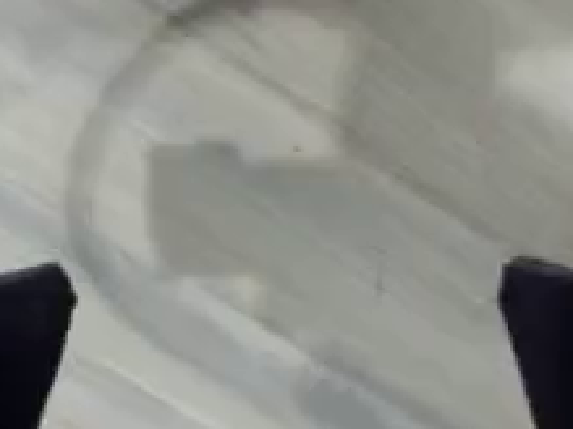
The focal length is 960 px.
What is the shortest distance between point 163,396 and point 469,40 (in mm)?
210

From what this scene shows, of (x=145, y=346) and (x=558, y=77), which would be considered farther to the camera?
(x=145, y=346)

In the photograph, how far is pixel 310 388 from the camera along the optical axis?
441mm

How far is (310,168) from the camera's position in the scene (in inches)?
16.34

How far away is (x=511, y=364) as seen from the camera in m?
0.441

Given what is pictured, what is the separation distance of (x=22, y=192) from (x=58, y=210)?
17mm

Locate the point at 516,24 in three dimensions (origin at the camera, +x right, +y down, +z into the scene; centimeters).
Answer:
(9.6, -7.9, 40.1)

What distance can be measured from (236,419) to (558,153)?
18.9 cm

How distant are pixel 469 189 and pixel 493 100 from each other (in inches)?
1.57

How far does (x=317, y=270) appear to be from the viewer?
0.427m

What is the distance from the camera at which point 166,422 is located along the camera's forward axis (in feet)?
1.457

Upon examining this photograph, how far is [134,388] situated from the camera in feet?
1.440

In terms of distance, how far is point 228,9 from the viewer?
0.397 metres

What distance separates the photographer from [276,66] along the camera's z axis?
1.324 feet

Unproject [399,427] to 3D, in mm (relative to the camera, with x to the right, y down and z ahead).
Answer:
(53, 100, 447)

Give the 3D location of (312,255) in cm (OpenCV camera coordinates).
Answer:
(1.2, 1.8, 42.5)

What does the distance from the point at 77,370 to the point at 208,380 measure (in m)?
0.060

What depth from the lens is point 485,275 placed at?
429 millimetres

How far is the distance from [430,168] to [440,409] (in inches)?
4.52
